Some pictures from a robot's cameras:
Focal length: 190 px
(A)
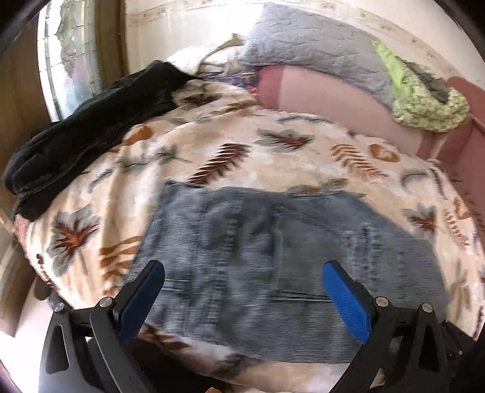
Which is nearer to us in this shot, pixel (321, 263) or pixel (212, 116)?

Pixel (321, 263)

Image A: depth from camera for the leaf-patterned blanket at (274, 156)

37 centimeters

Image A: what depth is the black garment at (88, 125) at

31 centimeters

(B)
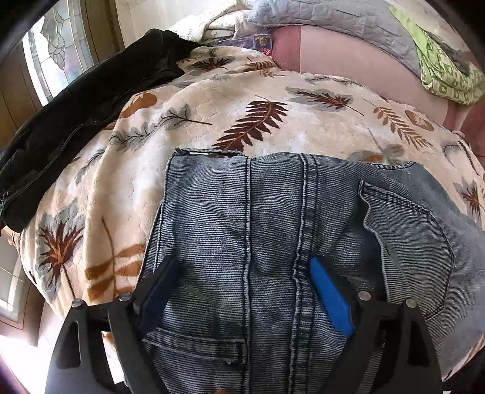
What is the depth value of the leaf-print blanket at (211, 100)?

24 centimeters

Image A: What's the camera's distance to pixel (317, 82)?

55 centimeters

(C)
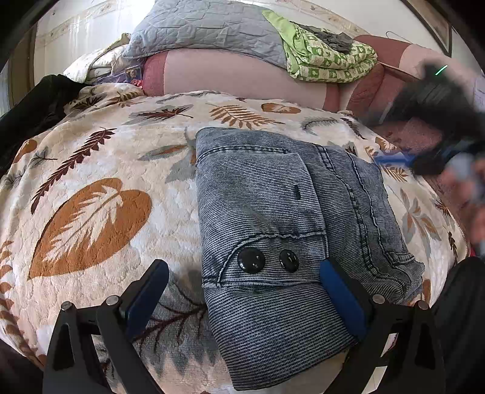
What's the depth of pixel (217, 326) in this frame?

8 centimeters

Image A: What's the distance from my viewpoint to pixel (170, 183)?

25 centimeters

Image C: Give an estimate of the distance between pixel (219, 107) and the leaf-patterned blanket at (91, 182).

34 centimeters

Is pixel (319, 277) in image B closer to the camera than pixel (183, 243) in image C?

Yes

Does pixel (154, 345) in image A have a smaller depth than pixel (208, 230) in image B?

No

